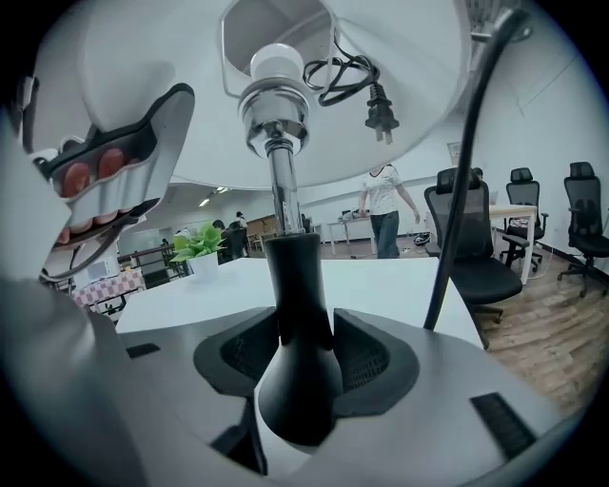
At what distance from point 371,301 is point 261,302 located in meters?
0.21

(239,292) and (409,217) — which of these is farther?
(409,217)

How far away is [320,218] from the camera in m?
4.53

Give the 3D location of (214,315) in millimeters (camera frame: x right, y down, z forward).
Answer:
(-187, 156, 250)

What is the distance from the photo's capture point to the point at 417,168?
2.74 metres

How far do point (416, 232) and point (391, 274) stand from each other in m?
3.89

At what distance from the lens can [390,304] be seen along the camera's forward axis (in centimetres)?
19.7

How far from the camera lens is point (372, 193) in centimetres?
141.3

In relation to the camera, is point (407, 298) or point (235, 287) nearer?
point (407, 298)

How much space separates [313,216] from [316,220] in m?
0.16

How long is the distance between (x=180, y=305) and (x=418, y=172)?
4309 millimetres

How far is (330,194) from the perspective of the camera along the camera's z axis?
413.4 cm

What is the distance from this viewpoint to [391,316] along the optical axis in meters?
0.17

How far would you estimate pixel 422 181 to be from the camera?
2.78 m

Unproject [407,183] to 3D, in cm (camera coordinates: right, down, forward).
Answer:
(254.5, -141.7, 299.6)

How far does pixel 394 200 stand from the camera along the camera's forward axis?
132.1 cm

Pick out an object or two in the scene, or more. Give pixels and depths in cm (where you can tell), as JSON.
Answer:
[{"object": "walking person", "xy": [386, 205], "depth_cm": 133.2}, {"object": "chrome stem", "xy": [281, 189]}]

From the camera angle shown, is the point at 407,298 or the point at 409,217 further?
the point at 409,217
